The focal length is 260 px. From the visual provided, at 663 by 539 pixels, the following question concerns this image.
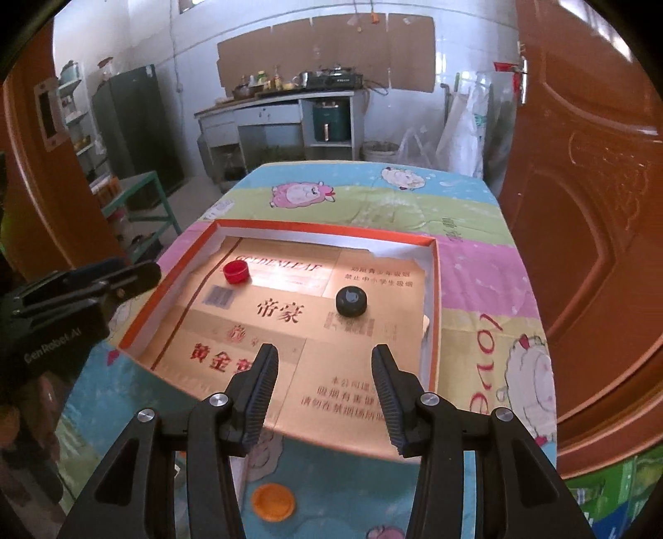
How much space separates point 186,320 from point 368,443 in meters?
0.224

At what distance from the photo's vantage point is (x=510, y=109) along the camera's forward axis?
89.1cm

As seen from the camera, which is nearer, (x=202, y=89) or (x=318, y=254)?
(x=318, y=254)

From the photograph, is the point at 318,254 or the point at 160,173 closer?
the point at 318,254

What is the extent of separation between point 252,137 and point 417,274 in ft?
6.200

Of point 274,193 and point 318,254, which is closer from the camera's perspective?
point 318,254

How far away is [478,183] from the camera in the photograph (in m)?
0.450

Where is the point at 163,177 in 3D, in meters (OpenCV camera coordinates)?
(-1.698, -1.113, 2.106)

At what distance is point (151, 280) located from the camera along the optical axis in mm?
138

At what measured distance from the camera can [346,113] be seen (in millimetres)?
1365

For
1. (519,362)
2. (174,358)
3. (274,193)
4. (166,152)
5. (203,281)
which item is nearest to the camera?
(519,362)

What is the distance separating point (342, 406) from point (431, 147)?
1569 millimetres

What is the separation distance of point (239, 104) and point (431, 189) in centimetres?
157.2

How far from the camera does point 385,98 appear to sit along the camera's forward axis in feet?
4.838

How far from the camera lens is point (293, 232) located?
0.320m

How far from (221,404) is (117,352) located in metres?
0.275

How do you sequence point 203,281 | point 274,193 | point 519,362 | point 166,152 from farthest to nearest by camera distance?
point 166,152 → point 274,193 → point 203,281 → point 519,362

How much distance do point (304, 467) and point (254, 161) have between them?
203.3 centimetres

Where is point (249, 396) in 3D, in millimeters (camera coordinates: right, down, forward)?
(-26, 38, 77)

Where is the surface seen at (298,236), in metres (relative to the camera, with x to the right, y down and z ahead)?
(-0.036, -0.060, 0.321)

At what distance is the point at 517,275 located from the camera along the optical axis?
10.39 inches

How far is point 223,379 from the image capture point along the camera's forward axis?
207mm

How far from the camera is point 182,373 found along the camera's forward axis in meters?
0.211
